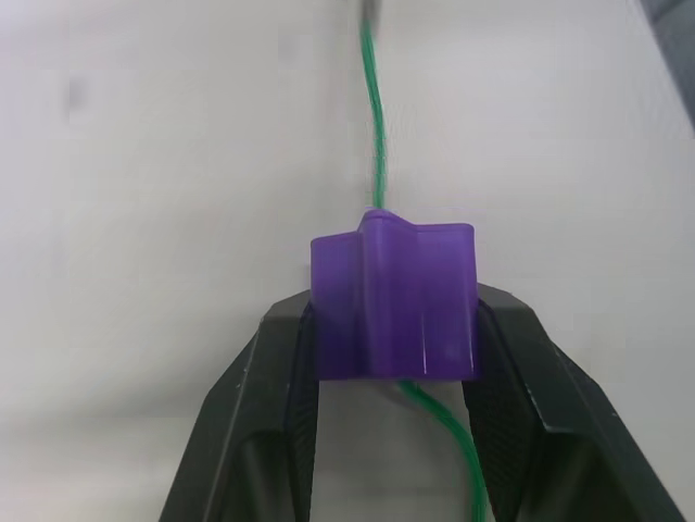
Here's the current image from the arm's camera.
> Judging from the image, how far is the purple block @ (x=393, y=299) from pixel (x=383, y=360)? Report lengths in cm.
1.1 centimeters
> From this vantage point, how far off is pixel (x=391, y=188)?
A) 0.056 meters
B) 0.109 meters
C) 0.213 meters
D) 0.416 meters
B
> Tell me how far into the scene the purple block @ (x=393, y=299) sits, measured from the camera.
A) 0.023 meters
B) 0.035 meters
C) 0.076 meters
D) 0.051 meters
C
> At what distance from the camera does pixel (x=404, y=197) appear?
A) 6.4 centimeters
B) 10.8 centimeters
B
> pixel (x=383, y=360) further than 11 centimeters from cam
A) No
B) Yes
A
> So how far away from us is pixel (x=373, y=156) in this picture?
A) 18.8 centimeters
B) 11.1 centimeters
B
